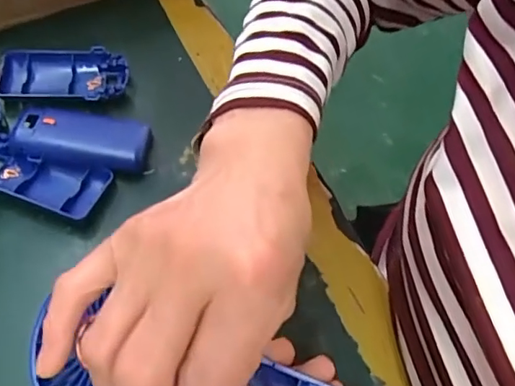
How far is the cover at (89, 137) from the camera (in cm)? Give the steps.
Endpoints: (12, 128), (150, 151)
Physical size ≈ 9.8 cm
Size in pixels = sqrt((150 - 12)^2 + (151 - 128)^2) = 140 px
Focal length ≈ 520 px
Depth = focal length * physical size / size in pixels = 520 * 9.8 / 140 = 36.4 cm
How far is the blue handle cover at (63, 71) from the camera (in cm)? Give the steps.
Endpoints: (0, 74), (129, 74)
Physical size ≈ 9.9 cm
Size in pixels = 129 - 0 = 129 px
Depth = focal length * physical size / size in pixels = 520 * 9.9 / 129 = 39.9 cm
